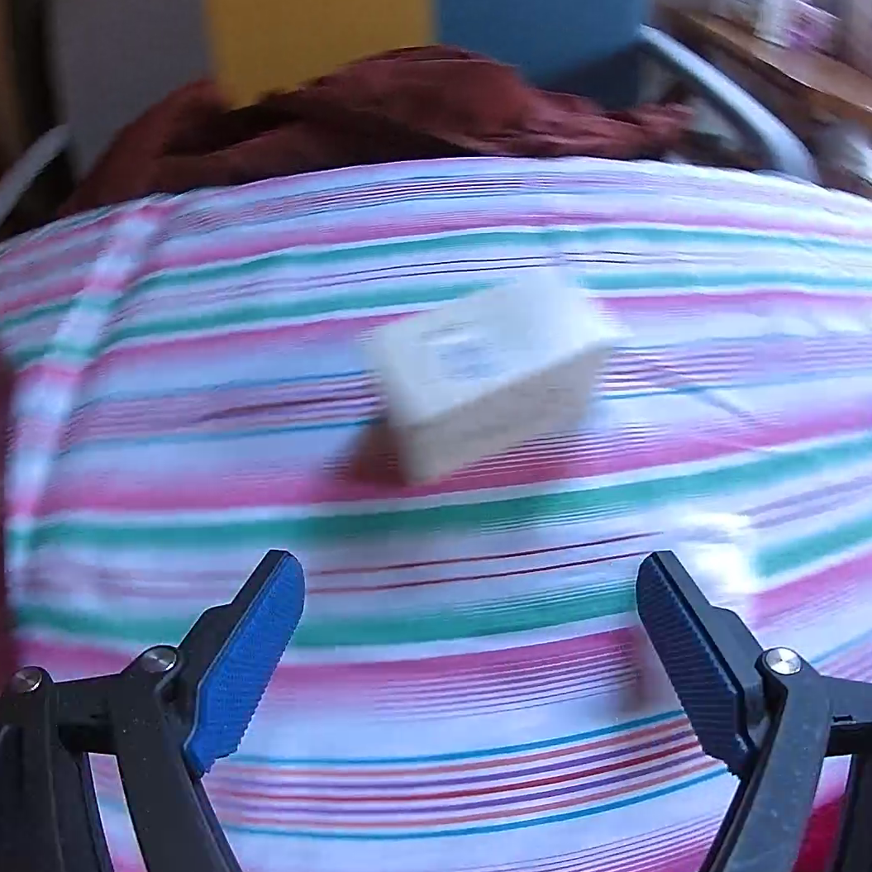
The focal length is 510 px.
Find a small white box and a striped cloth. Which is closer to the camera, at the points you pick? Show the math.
Small white box: pixel (491, 374), depth ≈ 19.4 cm
Striped cloth: pixel (397, 747), depth ≈ 16.0 cm
Comparison: 16.0 < 19.4
Answer: striped cloth
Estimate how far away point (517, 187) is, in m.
0.35
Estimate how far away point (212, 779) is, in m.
0.14
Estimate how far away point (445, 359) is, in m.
0.20
